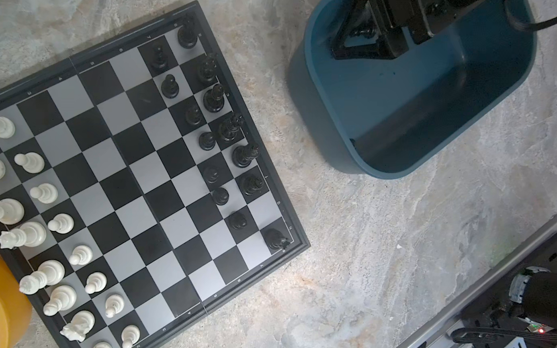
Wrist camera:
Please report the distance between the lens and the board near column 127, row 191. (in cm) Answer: 22.3cm
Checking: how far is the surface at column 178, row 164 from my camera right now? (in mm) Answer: 243mm
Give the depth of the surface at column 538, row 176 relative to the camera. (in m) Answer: 0.450m
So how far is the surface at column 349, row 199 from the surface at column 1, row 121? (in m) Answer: 0.342m
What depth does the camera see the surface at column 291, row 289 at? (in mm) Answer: 299mm
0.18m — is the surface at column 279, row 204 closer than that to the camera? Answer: Nope
